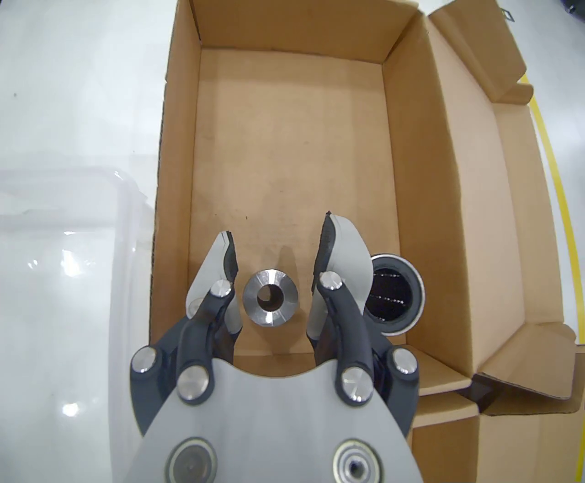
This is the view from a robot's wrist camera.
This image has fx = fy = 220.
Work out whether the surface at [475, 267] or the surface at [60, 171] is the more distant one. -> the surface at [475, 267]
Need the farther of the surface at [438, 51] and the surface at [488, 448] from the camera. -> the surface at [438, 51]
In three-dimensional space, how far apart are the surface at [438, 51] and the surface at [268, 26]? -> 16.1 cm
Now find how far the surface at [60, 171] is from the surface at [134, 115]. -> 14.2 cm
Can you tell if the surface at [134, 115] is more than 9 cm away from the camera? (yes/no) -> yes
